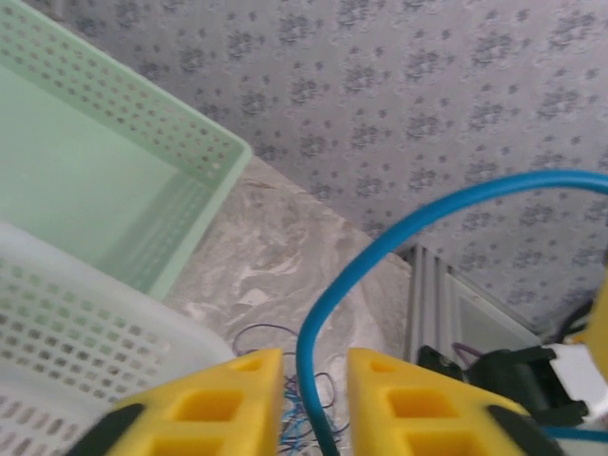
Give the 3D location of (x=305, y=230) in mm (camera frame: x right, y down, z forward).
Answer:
(-4, 2, 516)

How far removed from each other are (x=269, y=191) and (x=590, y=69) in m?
0.436

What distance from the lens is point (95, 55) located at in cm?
38.4

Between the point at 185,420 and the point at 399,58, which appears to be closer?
the point at 185,420

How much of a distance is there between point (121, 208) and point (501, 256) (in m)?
0.585

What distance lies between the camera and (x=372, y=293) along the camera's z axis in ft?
1.670

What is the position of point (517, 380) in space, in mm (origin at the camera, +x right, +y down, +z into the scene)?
(185, 134, 327)

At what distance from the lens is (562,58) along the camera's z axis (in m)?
0.459

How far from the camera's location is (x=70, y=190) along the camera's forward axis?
357 millimetres

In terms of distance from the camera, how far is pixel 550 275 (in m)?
0.630

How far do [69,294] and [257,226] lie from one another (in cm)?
27.1

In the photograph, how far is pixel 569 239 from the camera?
1.925 ft

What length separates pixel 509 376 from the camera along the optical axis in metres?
0.330

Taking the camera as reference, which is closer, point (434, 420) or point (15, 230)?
point (434, 420)

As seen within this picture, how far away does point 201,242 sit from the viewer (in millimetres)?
408

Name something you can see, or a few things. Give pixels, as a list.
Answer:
- blue cable [310,375]

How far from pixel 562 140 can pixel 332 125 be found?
1.063 ft

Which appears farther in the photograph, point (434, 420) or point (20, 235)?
point (20, 235)
